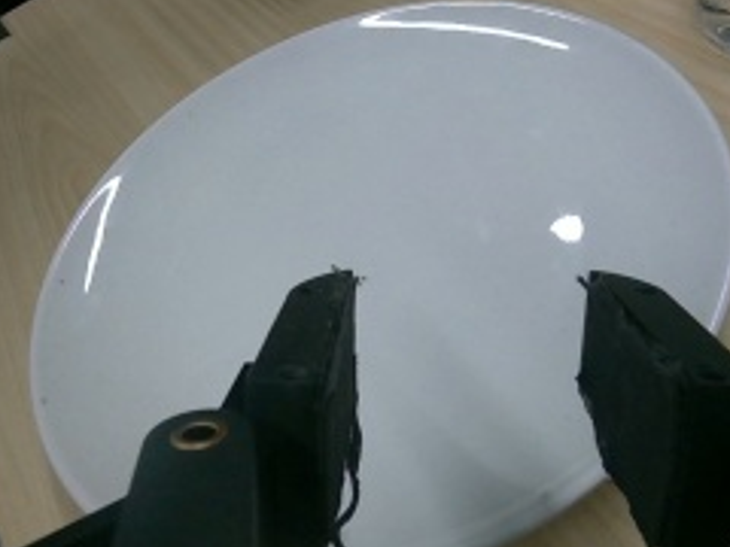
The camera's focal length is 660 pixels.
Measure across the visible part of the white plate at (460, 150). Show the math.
True span ≈ 19.0 cm
Opposite edges: (52, 462), (719, 129)
Span in pixels = √((719 - 52)² + (462 - 129)²) = 746 px
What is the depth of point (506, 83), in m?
0.224
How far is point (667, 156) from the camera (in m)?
0.178
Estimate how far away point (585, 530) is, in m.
0.145
